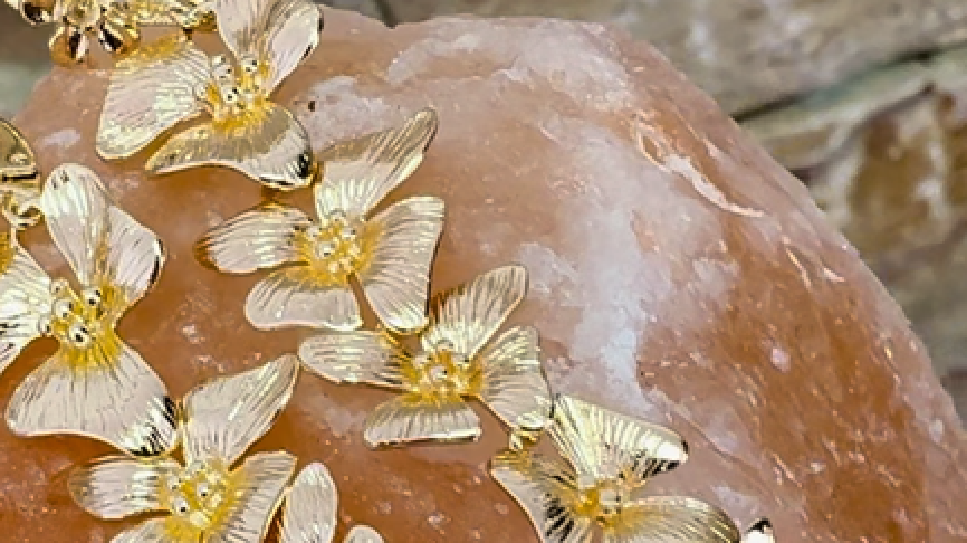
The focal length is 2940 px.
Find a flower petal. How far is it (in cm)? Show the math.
Position in the image: (97, 403)
Edges: (12, 394), (175, 410)
Size in pixels = sqrt((175 - 12)^2 + (410 - 394)^2) = 164 px
True size ≈ 1.3 cm
Depth = focal length * true size / size in pixels = 2940 * 1.3 / 164 = 23.3 cm
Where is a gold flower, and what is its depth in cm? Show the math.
Position in the image: (63, 320)
Edges: (45, 177), (83, 434)
Size in pixels = sqrt((83 - 45)^2 + (434 - 177)^2) = 260 px
True size ≈ 2.1 cm
Depth = focal length * true size / size in pixels = 2940 * 2.1 / 260 = 23.7 cm
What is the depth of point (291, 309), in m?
0.238
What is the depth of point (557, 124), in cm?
24.7
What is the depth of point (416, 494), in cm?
23.1
